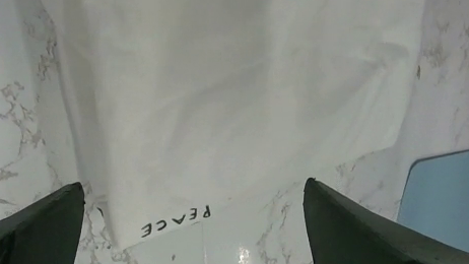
Aligning the TCP with the shirt @ x=242, y=48 requires a shift to the right.
The remaining forward travel before the fingers are even with the shirt @ x=242, y=48 is 0.11 m.
